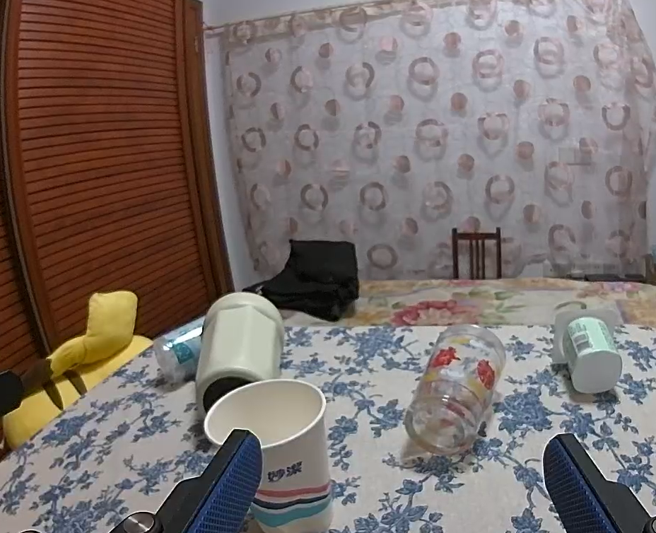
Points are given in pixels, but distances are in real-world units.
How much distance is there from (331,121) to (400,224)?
654 millimetres

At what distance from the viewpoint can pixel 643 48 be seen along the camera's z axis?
155.0 cm

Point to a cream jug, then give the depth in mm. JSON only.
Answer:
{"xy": [236, 349], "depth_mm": 360}

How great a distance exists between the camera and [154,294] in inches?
48.89

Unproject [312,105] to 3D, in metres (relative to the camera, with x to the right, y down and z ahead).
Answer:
(-0.103, -0.856, 2.216)

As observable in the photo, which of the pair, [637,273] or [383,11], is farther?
[383,11]

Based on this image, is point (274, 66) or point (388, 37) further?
point (274, 66)

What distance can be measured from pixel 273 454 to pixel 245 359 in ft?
0.506

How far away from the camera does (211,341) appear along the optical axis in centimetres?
37.9

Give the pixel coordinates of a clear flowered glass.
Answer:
[456,387]

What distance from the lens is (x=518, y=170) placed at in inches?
77.40

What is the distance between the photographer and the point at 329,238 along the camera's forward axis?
7.770 ft

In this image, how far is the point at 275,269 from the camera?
2525 millimetres

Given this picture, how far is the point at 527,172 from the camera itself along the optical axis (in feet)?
6.399

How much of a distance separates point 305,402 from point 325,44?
2253mm

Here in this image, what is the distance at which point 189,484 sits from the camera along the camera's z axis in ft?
0.287

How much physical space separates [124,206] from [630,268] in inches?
87.09

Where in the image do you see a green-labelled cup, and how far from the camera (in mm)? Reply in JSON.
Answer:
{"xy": [588, 349], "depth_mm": 310}

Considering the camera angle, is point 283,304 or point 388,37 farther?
point 388,37

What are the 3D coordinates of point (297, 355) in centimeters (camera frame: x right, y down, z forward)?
(-3.6, 10.2, 49.4)
